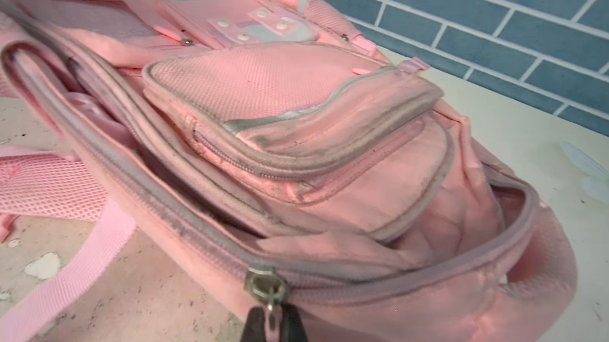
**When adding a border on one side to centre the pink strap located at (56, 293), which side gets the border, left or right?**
Left

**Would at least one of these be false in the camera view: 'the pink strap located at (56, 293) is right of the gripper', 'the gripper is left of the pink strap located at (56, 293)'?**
Yes

